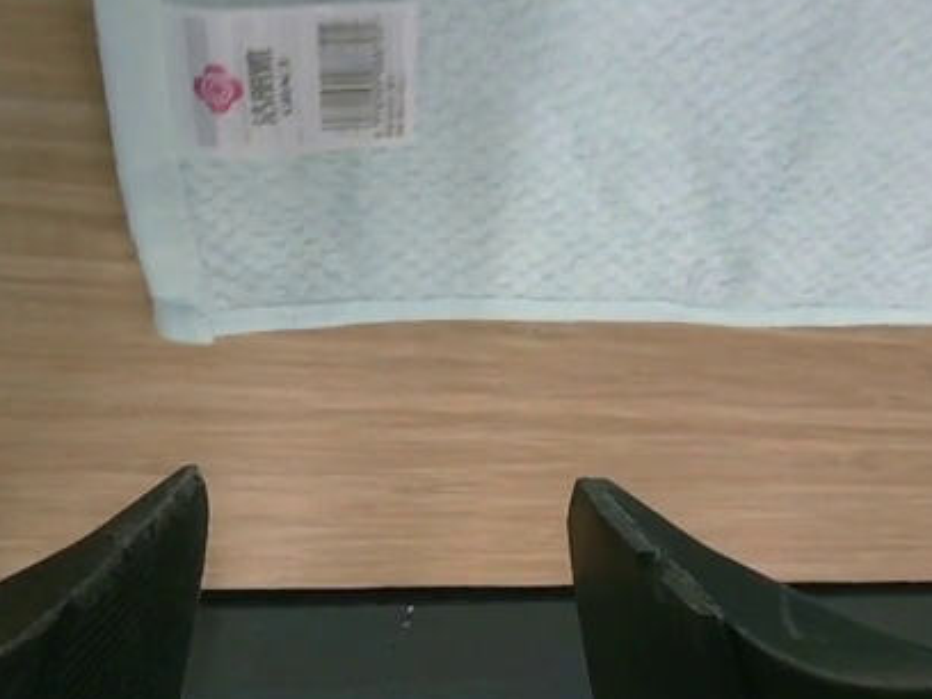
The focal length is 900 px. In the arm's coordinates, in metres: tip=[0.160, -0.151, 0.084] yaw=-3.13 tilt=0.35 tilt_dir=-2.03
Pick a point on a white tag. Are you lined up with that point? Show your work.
White tag: pixel (268, 81)
Going straight down, the gripper lands at: (344, 294)
Error right in the image: about -0.014 m
Error up in the image: about 0.051 m
Image right, in the arm's axes = (cos(yaw), sin(yaw)) = (cos(-3.13), sin(-3.13)) = (-1.000, -0.012)
Image up, in the arm's axes = (-sin(yaw), cos(yaw)) = (0.012, -1.000)
Move = error right * image right + error up * image up = -0.014 * (-1.000, -0.012) + 0.051 * (0.012, -1.000) = (0.015, -0.051) m
New position = tip + move = (0.160, -0.151) + (0.015, -0.051) = (0.175, -0.202) m
Length of the move = sqrt(0.015^2 + (-0.051)^2) = 0.053 m
Lined up (within 0.02 m)? 0.053 >= 0.02, so no
